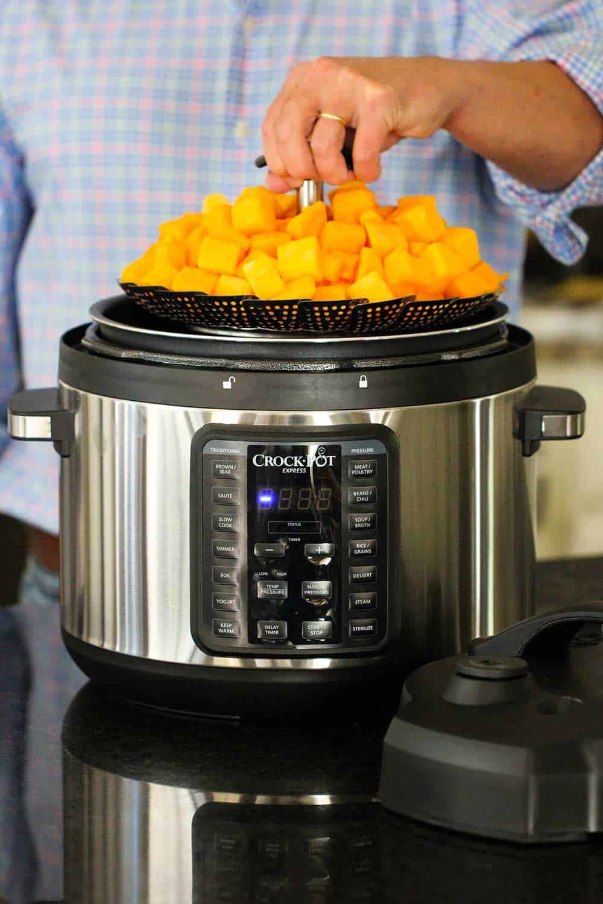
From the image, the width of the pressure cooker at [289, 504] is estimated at 32.2 cm.
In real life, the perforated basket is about 22.3 cm long.
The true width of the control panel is 11.8 cm.
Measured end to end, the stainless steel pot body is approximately 29.1 cm.
